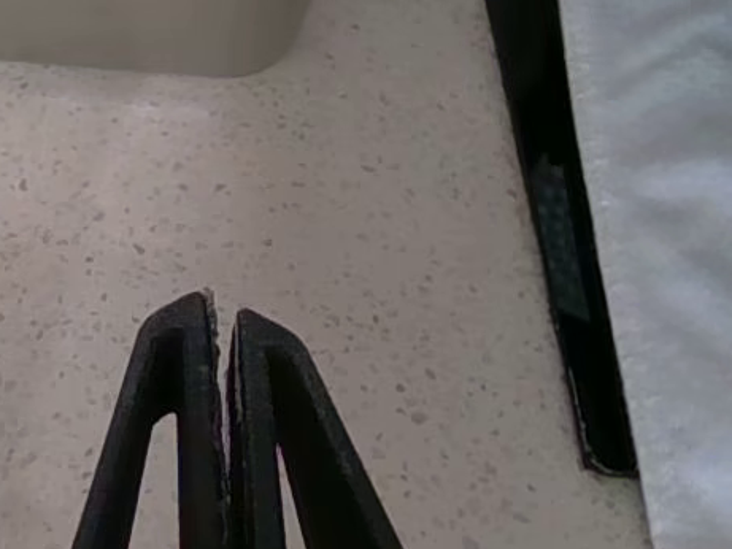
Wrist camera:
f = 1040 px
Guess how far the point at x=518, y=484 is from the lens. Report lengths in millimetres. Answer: Looks like 300 mm.
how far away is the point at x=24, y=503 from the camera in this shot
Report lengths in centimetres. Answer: That's 26.8 cm.
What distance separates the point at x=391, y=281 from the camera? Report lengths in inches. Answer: Depth: 13.0 in.
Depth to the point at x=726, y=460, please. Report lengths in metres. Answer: I'd estimate 0.312 m.
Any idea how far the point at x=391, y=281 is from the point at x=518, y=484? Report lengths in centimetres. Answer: roughly 7.3 cm
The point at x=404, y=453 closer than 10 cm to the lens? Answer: No
